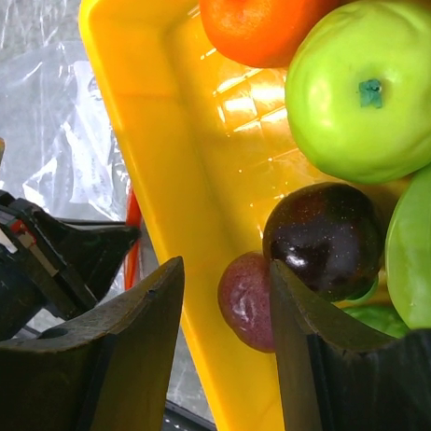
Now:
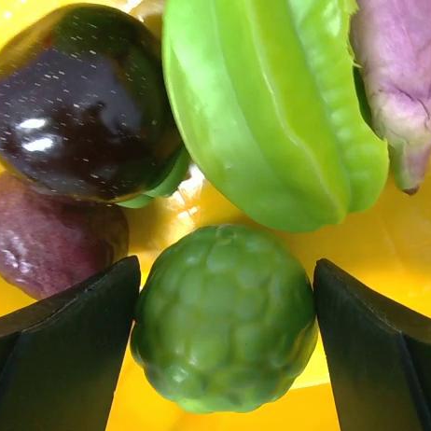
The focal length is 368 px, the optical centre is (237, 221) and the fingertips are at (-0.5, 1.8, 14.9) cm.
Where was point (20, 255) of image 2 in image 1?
[252, 315]
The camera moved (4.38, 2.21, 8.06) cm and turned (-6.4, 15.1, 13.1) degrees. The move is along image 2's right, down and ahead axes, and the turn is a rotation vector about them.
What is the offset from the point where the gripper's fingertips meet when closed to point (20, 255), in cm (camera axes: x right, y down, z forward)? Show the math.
Match in image 1: (252, 315)
Lens distortion: small
Corrected for the turn = (252, 315) rotated by (6.4, -15.1, -13.1) degrees = (172, 279)
Shift in x = 172 - 20 = 152 px
Pixels from centre = 172 - 237 = -65 px
Depth = (focal length * move right - pixels from centre * move ahead) / shift = (368 * 4.38 - (-65) * 8.06) / 152 = (1611.84 - (-523.9)) / 152 = 2135.74 / 152 = 14.1 cm
Right of the camera = (x - centre x) * depth / focal length = (20 - 237) * 14.1 / 368 = -8.3 cm
Down from the camera = (y - centre y) * depth / focal length = (255 - 221) * 14.1 / 368 = 1.3 cm
Offset = (right, down, depth) - fingertips = (-8.3, 1.3, 14.1) - (-0.5, 1.8, 14.9) = (-7.8, -0.5, -0.8) cm
Would the fingertips close on that exact spot? no
